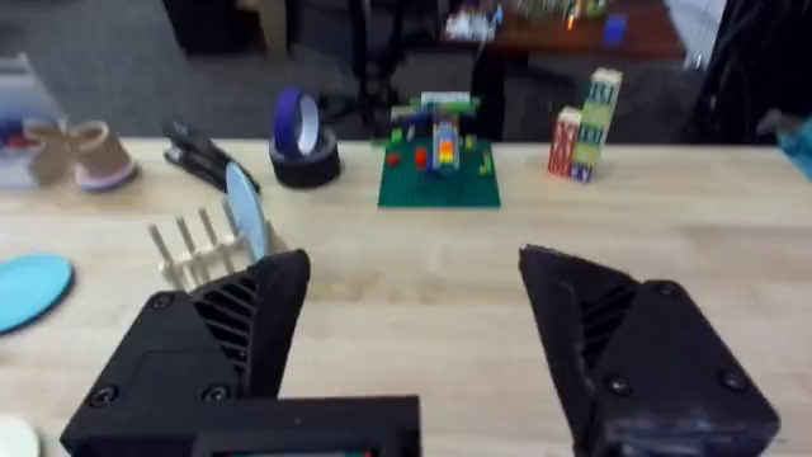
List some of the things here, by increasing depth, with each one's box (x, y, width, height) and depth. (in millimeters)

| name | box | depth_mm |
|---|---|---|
| light blue plate | [226, 162, 43, 100] | 474 |
| light blue plate | [0, 254, 72, 80] | 512 |
| purple tape roll | [273, 88, 47, 71] | 587 |
| wooden toy block | [548, 107, 33, 69] | 601 |
| black tape roll | [269, 127, 72, 61] | 621 |
| colorful lego structure | [548, 69, 75, 114] | 622 |
| green lego baseplate | [378, 138, 123, 70] | 637 |
| black stapler | [162, 122, 98, 72] | 641 |
| colorful lego structure | [378, 93, 122, 115] | 642 |
| black office chair | [294, 0, 146, 136] | 1979 |

